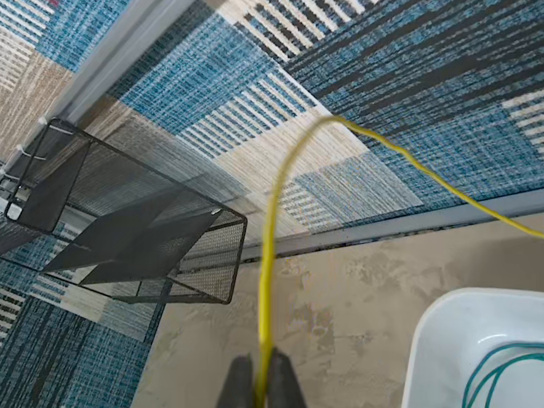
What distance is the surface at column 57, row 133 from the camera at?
About 0.505 m.

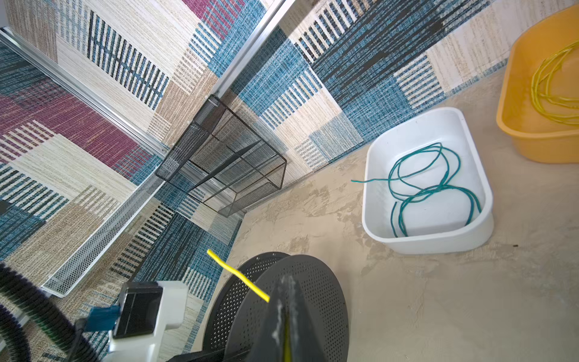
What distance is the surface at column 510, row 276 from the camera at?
About 0.232 m.

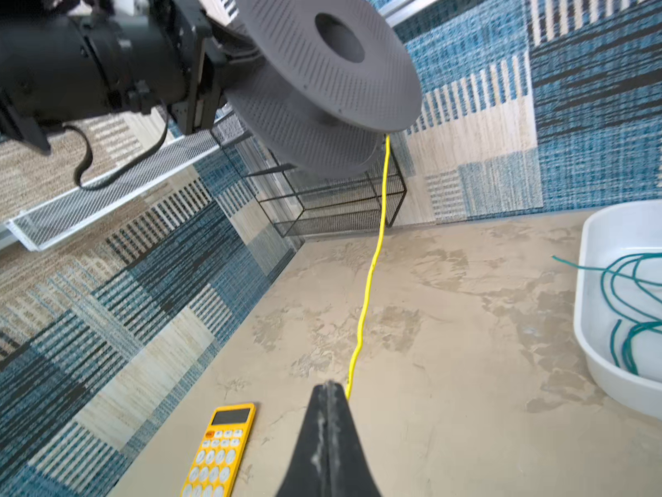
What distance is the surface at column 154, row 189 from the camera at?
About 0.607 m.

